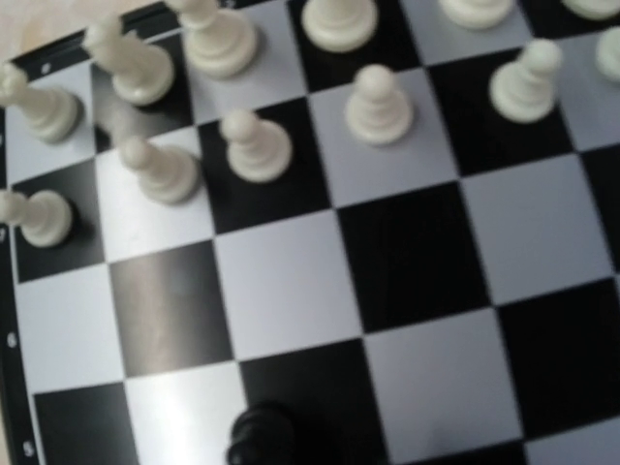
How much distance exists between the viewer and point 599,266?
0.109 meters

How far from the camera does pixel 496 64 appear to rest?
0.121m

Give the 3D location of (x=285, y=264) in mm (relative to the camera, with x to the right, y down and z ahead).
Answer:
(-5, 8, 121)

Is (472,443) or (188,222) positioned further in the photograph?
(188,222)

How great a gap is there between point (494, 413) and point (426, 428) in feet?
0.053

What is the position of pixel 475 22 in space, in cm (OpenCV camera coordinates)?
(4.4, -5.5, 12.0)

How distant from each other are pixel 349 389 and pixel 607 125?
0.093 metres

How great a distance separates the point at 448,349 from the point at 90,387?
9.3 centimetres

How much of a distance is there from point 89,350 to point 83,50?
0.301 ft

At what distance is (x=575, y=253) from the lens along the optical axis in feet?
0.361

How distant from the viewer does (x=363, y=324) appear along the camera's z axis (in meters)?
0.115

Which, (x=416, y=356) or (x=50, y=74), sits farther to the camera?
(x=50, y=74)

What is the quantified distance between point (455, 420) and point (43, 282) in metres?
0.116

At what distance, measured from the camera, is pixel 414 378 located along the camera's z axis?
0.111 metres

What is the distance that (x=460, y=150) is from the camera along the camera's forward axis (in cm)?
11.9

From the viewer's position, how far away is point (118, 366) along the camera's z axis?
12.3 cm

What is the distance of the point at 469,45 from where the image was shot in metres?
0.123

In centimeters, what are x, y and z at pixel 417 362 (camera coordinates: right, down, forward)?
(2.6, 3.0, 11.2)

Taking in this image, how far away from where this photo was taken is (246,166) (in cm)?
12.0

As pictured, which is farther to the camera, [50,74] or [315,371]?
[50,74]

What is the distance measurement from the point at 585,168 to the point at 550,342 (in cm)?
4.4
